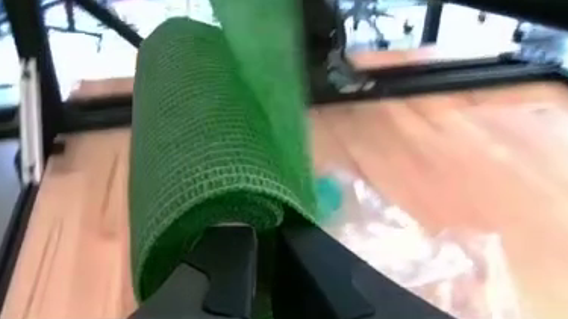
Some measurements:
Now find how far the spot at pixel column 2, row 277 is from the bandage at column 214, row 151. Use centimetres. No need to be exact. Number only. 40
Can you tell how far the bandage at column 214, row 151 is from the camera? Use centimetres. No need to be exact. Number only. 10
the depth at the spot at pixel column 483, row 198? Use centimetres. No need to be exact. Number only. 52
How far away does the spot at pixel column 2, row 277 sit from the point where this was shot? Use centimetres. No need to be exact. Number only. 41
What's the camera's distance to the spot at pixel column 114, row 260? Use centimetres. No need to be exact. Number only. 43
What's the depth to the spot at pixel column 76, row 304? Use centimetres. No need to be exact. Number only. 39
